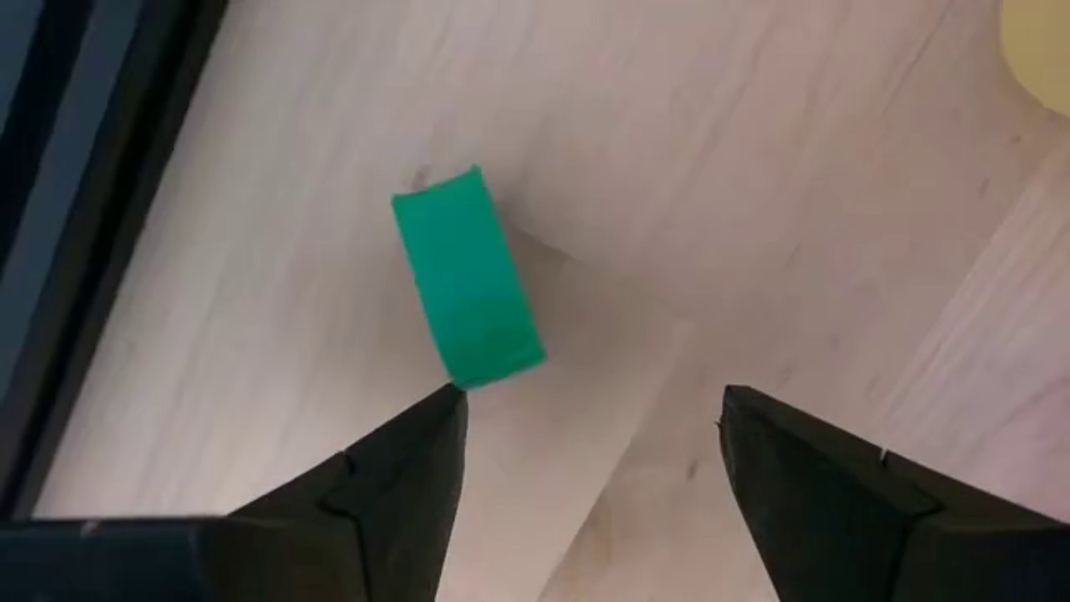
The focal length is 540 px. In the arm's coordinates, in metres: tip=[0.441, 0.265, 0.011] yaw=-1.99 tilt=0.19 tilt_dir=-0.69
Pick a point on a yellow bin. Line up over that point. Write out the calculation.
Yellow bin: at (1039, 76)
Where the gripper would land: (587, 395)
Gap right in the image ≈ 0.084 m
Gap up in the image ≈ 0.062 m
Image right, in the arm's axes = (cos(yaw), sin(yaw)) = (cos(-1.99), sin(-1.99)) = (-0.407, -0.913)
Image up, in the arm's axes = (-sin(yaw), cos(yaw)) = (0.913, -0.407)
Move = gap right · image right + gap up · image up = 0.084 · (-0.407, -0.913) + 0.062 · (0.913, -0.407) = (0.022, -0.102) m
Target = tip + move = (0.441, 0.265) + (0.022, -0.102) = (0.463, 0.163) m
Length of the move = √(0.022² + (-0.102)²) = 0.104 m
Lined up already (within 0.02 m)? 0.104 ≥ 0.02, so no
